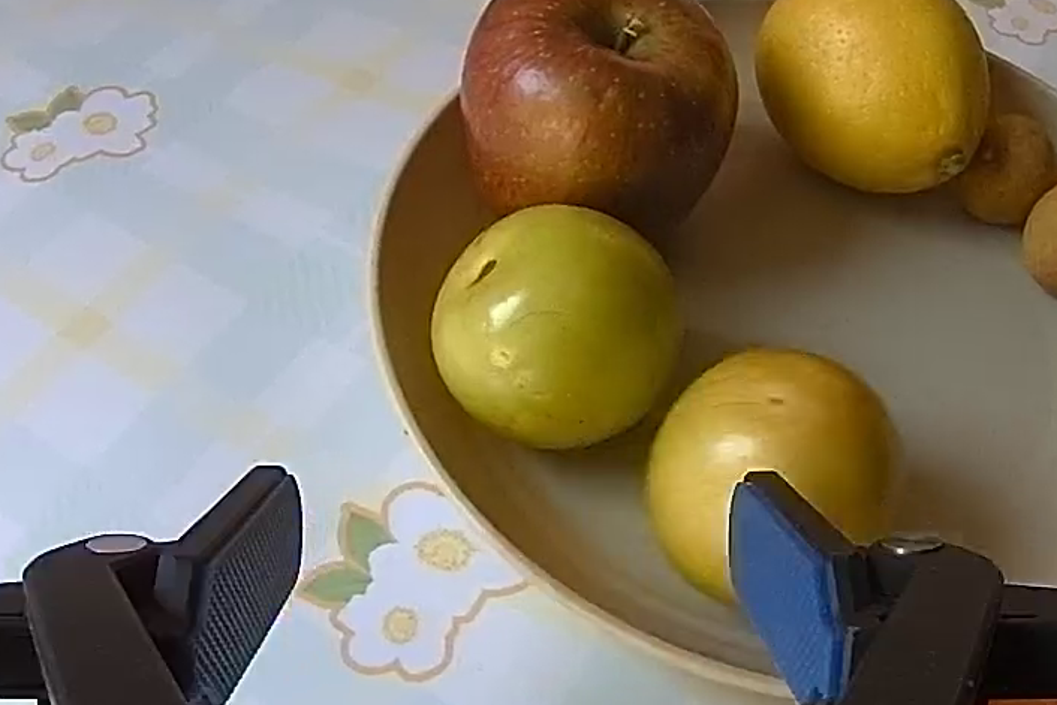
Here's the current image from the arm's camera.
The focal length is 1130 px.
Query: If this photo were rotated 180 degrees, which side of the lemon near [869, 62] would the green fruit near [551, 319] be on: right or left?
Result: Right
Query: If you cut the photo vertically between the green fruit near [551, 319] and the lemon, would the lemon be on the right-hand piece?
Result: Yes
